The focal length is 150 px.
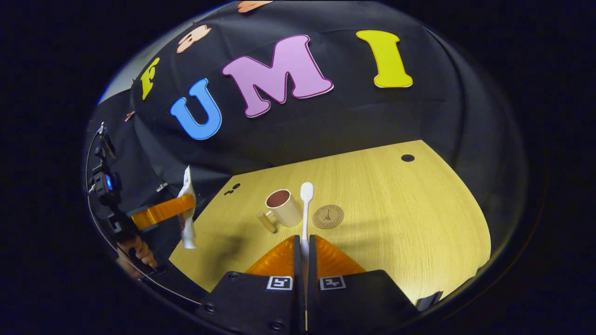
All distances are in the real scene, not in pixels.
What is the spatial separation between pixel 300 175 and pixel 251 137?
29.8 centimetres

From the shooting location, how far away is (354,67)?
366mm

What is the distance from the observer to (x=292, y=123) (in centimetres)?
57.4

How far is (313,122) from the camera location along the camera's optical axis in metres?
0.56

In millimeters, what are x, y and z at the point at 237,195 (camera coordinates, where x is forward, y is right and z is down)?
(706, -311, 133)

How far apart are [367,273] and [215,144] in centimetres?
81.2

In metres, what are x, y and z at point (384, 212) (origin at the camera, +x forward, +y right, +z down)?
(0.315, 0.212, 0.113)

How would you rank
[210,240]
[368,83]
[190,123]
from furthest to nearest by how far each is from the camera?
[190,123] > [210,240] > [368,83]

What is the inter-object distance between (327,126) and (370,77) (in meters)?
0.29

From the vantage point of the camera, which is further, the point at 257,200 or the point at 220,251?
the point at 257,200

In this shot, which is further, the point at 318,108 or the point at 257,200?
the point at 257,200

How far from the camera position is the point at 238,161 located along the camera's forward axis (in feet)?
2.52

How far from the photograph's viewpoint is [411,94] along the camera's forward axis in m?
0.38

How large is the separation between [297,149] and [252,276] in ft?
2.10

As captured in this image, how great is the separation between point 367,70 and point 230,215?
2.782ft

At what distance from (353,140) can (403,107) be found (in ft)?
0.92

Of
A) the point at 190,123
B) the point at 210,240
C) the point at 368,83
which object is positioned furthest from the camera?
the point at 190,123

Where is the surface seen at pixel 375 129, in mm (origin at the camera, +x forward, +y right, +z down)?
(538, 315, -201)

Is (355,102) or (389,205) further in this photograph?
(355,102)

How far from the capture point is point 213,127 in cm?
60.1

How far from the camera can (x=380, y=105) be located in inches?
17.90

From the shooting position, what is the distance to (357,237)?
292 mm

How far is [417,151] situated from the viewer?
0.45 m
